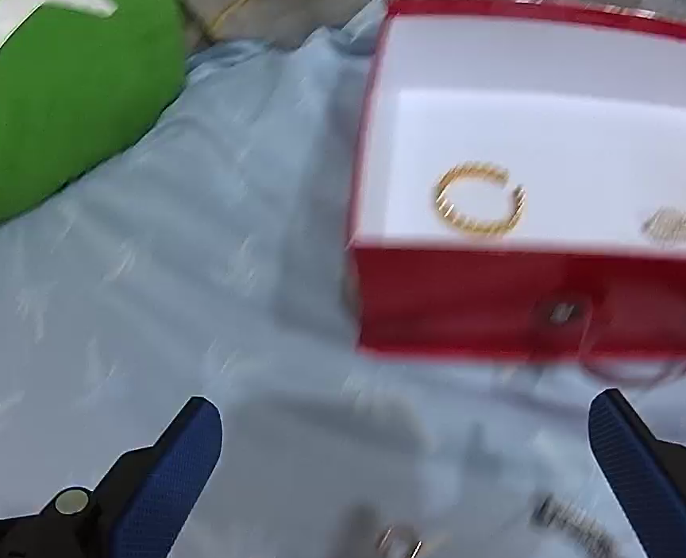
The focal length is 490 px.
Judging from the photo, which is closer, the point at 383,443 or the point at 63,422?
the point at 383,443

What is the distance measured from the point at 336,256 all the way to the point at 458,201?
8.9cm

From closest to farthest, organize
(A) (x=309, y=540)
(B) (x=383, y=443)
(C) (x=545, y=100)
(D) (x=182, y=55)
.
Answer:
1. (A) (x=309, y=540)
2. (B) (x=383, y=443)
3. (C) (x=545, y=100)
4. (D) (x=182, y=55)

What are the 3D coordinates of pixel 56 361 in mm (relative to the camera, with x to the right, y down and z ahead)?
(-184, 53, 272)

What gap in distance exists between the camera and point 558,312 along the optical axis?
207 millimetres

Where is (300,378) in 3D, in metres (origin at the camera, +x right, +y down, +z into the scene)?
(-0.022, 0.051, 0.246)

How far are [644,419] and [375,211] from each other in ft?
0.614

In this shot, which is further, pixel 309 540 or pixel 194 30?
pixel 194 30

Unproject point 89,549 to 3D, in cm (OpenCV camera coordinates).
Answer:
(-4.4, 4.5, 6.5)

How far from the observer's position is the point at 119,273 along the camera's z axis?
311 millimetres

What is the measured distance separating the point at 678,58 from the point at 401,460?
37.6 cm

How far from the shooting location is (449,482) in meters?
0.207

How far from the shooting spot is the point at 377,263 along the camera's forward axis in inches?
7.79

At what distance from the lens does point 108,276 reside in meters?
0.311

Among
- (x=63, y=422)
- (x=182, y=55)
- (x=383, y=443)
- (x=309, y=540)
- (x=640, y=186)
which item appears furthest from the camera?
(x=182, y=55)

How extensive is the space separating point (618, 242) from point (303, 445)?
0.228 m

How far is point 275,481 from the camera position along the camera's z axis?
218mm

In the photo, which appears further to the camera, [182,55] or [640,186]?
[182,55]

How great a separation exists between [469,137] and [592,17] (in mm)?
142

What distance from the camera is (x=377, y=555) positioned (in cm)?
19.1

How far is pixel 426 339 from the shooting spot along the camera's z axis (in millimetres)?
245

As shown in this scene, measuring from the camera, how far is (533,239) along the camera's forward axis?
0.947 ft

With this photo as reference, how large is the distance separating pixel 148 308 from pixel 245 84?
240 mm
